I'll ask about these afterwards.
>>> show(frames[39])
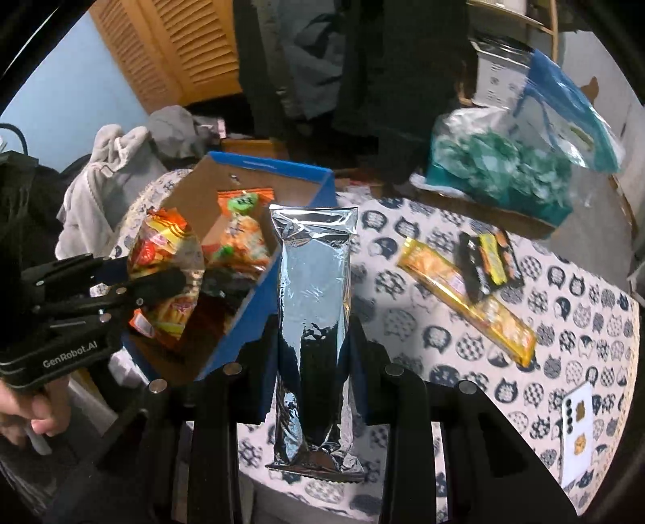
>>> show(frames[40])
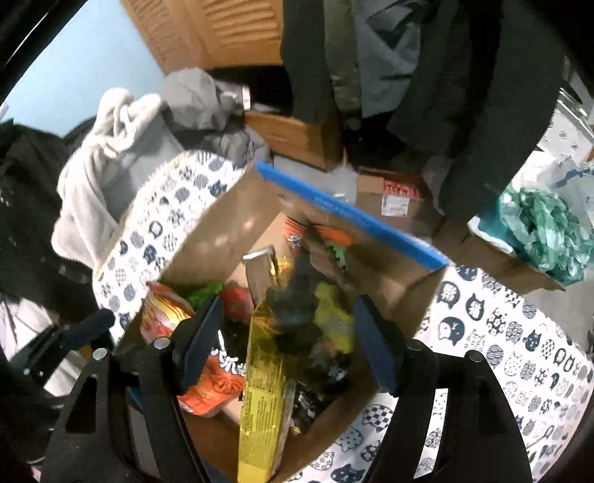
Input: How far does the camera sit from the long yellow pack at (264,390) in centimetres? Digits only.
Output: 14.0
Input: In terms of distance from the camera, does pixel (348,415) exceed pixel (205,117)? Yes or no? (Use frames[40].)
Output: no
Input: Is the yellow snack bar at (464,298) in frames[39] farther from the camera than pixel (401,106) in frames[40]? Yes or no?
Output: no
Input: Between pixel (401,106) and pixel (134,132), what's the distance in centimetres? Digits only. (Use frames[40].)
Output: 52.1
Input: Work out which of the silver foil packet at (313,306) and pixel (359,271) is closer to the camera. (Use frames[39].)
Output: silver foil packet at (313,306)
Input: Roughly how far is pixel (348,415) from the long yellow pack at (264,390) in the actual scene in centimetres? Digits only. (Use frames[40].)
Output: 7.3
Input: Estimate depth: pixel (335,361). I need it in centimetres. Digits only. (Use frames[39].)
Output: 10.1
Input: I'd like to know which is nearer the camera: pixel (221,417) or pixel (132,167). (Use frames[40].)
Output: pixel (221,417)
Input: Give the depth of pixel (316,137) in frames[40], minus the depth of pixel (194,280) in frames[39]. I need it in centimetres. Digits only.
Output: 48.9
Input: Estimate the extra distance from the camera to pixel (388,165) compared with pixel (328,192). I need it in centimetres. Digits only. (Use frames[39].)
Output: 15.2
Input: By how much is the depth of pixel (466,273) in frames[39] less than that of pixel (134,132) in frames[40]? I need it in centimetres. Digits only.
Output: 7.5
